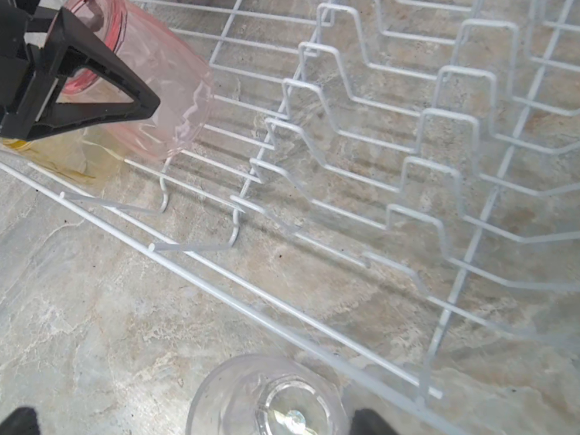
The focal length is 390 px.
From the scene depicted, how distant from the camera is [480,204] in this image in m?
0.291

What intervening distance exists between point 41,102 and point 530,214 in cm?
28.9

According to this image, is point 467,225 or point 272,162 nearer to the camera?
point 467,225

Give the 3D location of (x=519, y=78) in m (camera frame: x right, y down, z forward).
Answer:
(0.147, -0.087, 0.306)

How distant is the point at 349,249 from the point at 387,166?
0.207 ft

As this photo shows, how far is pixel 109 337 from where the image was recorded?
12.79 inches

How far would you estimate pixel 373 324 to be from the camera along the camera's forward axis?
0.286 metres

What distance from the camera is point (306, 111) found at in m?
0.334

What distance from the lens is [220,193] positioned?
0.334m

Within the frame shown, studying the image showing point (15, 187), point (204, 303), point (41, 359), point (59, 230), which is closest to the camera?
point (204, 303)

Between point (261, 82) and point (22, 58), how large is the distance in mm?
223

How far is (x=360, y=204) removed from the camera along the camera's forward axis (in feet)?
1.008

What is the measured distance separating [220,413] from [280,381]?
0.165 feet

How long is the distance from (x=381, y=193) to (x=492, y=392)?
128 mm

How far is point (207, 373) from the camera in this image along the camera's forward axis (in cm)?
30.0

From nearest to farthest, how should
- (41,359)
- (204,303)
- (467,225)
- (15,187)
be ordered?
(467,225) → (204,303) → (41,359) → (15,187)

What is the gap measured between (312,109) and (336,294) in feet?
0.458

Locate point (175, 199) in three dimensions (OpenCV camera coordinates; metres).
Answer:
(-0.104, -0.015, 0.342)

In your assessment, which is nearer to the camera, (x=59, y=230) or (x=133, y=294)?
(x=133, y=294)

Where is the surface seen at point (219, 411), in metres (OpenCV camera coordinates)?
(-0.053, 0.134, 0.290)

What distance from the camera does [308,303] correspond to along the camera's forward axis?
0.298 metres

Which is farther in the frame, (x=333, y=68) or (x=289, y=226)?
(x=333, y=68)

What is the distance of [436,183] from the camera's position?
0.985ft
